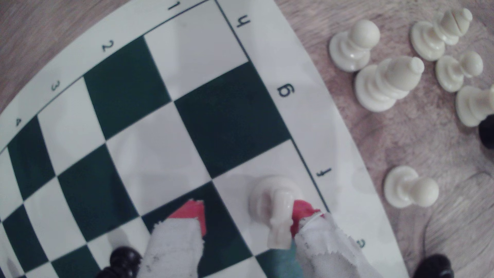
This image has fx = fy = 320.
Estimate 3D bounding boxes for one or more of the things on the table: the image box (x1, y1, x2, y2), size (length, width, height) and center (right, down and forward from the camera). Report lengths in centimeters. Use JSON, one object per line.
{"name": "white chess pawn", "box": [355, 56, 424, 112], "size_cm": [1.9, 1.3, 4.4], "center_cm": [5.1, -2.1, 10.6]}
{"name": "white chess pawn", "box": [384, 166, 439, 208], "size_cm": [1.8, 1.3, 2.9], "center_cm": [6.4, 2.0, 11.2]}
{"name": "white chess pawn", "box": [328, 20, 380, 72], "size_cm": [1.8, 1.3, 3.0], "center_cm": [4.1, -3.6, 11.4]}
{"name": "white chess pawn", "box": [435, 51, 483, 93], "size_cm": [1.7, 1.3, 3.0], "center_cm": [9.6, -3.2, 11.2]}

